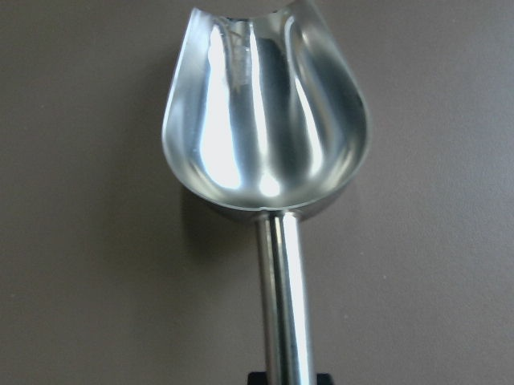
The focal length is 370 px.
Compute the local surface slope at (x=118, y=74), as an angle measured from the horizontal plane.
Roughly 0 degrees.
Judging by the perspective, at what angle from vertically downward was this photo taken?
Roughly 17 degrees.
